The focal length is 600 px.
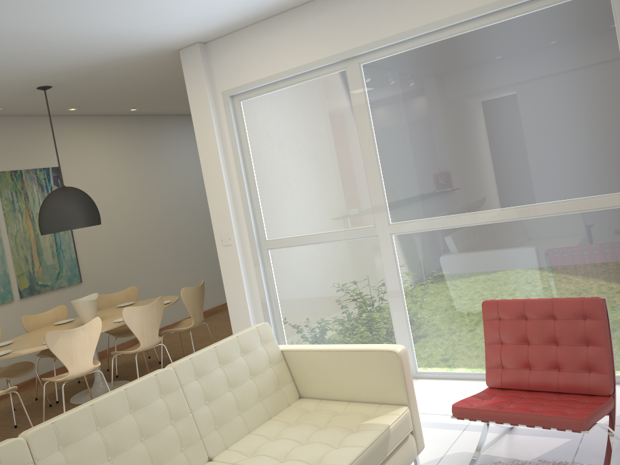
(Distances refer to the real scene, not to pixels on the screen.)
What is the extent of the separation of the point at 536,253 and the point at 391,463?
197 cm

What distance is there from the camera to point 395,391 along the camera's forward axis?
330 cm

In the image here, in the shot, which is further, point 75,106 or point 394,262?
point 75,106

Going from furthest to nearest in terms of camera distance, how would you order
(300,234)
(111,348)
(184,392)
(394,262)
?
(111,348), (300,234), (394,262), (184,392)

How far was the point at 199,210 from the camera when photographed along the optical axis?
9615mm

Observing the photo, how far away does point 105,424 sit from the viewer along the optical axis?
272 centimetres

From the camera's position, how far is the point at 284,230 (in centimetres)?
548

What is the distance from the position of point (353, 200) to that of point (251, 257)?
1223 millimetres

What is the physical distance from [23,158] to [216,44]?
130 inches

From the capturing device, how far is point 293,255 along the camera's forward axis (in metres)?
5.46

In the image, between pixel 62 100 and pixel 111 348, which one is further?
pixel 111 348

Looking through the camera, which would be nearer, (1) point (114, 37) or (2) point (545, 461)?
(2) point (545, 461)

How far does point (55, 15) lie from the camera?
4162 mm

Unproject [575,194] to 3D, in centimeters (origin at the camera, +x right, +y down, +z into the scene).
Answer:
(180, -26, 404)

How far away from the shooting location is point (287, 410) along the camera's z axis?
350 centimetres

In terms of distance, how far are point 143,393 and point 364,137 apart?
2758 mm

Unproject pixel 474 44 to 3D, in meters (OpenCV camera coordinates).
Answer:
(1.18, -1.35, 4.23)

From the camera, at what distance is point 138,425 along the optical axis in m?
2.83

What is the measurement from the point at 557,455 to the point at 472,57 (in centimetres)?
265

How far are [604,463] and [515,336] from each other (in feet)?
2.53

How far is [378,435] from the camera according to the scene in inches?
117

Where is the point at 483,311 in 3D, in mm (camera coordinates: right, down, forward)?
(1045, 477, 3654)

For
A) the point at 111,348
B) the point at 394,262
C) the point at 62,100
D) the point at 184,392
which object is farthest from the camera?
the point at 111,348
